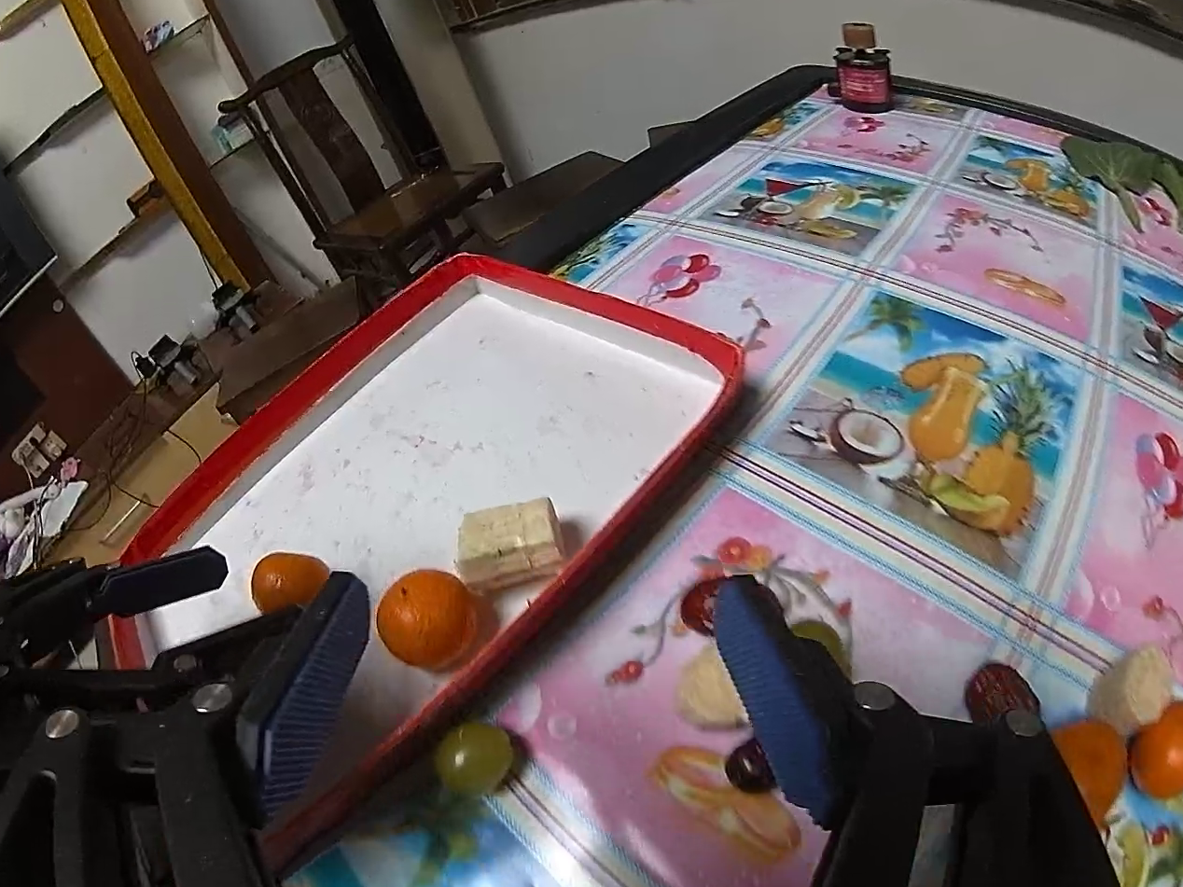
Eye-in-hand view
Q: Tell me if the pale cut block would slide into a 0.09 meters opening without touching the sides. Reply YES or NO.
A: YES
Q: which one closer to camera, the green grape or the small jar?
A: The nearer one is the green grape.
